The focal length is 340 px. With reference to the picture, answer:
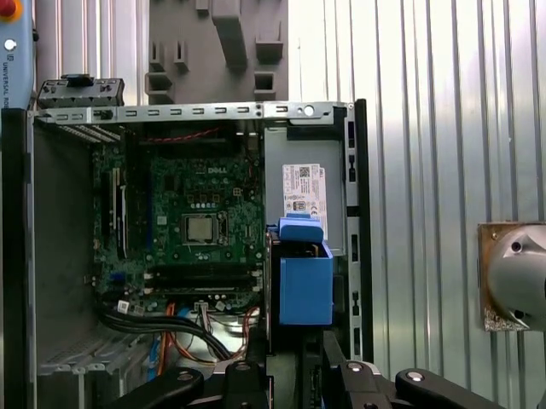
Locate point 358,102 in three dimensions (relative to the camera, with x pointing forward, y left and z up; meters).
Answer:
(0.329, -0.083, 0.104)

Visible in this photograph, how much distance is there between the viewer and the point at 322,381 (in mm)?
127

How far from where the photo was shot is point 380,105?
50.3cm

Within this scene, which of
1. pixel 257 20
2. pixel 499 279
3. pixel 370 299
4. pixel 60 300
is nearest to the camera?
pixel 370 299

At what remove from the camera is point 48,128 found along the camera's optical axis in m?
0.361

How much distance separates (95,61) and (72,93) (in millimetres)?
171

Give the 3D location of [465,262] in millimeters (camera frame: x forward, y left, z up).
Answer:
(497, -285, -79)

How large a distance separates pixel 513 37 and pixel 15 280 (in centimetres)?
72.2

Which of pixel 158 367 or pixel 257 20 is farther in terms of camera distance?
pixel 257 20

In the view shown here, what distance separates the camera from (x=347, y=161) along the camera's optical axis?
0.333 meters

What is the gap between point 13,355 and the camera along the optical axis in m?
0.322

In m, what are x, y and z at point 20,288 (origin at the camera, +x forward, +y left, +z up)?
(0.325, 0.247, -0.078)

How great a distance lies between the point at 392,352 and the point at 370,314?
0.710ft

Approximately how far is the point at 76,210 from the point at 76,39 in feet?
0.885

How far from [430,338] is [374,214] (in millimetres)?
202

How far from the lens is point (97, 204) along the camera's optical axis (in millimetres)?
480

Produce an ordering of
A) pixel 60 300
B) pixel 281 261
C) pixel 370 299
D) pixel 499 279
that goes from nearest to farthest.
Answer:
pixel 281 261
pixel 370 299
pixel 60 300
pixel 499 279

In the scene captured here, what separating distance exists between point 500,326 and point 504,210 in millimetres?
171

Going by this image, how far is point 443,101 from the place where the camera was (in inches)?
19.84

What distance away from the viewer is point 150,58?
0.474 meters

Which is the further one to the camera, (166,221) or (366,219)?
(166,221)

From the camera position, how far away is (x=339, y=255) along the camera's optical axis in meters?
0.342
